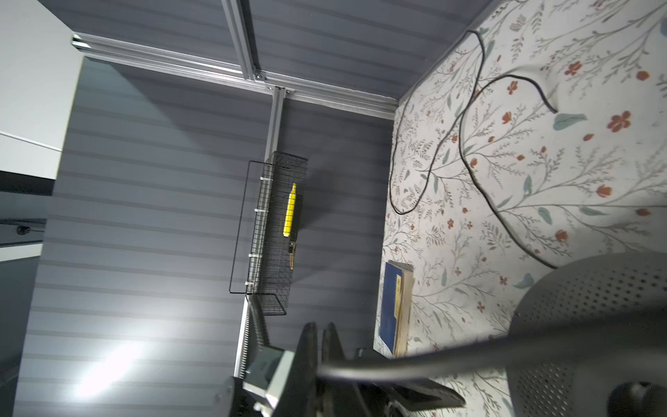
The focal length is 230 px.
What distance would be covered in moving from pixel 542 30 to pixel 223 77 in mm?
717

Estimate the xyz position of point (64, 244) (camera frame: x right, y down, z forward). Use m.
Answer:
(-0.688, 0.103, 0.626)

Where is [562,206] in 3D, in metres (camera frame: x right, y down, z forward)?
(0.261, 0.003, 0.253)

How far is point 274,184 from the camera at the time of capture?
708 mm

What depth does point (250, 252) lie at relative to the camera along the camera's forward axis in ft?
2.261

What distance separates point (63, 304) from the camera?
2.022 ft

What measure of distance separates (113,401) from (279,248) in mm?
566

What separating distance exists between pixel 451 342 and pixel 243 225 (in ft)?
1.856

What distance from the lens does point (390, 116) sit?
0.777 m

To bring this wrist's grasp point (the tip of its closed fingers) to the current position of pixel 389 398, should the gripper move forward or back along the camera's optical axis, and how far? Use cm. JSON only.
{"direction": "forward", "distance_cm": 12.5}

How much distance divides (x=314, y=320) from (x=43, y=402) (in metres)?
0.712

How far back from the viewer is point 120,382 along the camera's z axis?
2.049 ft

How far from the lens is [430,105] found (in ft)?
1.743

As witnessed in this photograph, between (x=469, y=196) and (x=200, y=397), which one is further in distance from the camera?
(x=200, y=397)

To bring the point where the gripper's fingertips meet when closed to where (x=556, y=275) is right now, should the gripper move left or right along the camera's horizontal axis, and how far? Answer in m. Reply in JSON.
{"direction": "right", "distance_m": 0.199}

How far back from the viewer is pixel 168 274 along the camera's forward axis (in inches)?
25.94

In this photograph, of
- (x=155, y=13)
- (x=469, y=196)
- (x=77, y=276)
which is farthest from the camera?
(x=77, y=276)

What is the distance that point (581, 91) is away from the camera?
248 mm

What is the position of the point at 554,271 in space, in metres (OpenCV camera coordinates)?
(0.198, 0.054, 0.198)

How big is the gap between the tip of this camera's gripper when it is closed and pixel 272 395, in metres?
0.086

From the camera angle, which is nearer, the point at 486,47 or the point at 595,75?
the point at 595,75

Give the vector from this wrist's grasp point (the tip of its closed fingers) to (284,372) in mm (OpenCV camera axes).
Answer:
(-24, 56, 62)

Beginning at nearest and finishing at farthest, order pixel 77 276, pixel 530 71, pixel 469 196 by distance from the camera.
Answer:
pixel 530 71
pixel 469 196
pixel 77 276

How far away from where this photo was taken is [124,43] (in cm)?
64.8

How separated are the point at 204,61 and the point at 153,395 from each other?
0.883 m

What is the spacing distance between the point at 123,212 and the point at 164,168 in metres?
0.155
